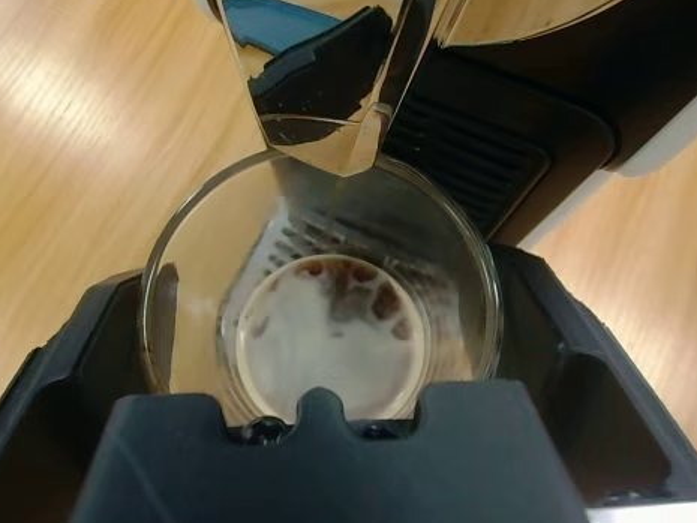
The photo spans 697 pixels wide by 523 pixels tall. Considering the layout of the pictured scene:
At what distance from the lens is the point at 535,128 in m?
0.083

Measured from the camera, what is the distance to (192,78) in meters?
0.233

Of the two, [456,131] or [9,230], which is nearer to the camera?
[456,131]

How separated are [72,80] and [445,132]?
8.96 inches

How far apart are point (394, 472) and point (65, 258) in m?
0.209

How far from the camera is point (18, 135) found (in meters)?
0.224

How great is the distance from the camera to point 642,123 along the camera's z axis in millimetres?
74

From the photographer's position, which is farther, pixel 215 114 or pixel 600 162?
pixel 215 114

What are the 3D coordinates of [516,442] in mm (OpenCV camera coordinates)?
(19, 21, 51)

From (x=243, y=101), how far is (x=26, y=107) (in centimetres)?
11.6

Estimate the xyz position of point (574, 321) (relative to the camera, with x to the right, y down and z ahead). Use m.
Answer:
(0.043, 0.011, 0.086)

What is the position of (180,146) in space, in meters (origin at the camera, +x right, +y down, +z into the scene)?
(-0.083, -0.057, 0.221)

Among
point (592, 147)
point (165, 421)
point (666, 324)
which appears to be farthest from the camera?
point (666, 324)

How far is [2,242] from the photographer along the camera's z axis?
20.6 cm

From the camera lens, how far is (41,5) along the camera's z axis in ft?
0.822

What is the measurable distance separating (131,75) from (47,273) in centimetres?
11.1

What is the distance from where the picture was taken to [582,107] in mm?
75

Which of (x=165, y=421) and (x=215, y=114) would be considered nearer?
(x=165, y=421)

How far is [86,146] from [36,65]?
6.2 centimetres

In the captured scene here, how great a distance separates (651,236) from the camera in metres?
0.202

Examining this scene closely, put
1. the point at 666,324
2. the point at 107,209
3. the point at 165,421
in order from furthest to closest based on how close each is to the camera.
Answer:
the point at 107,209 > the point at 666,324 > the point at 165,421

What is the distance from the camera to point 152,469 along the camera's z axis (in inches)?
1.86

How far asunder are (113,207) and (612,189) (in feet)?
0.760
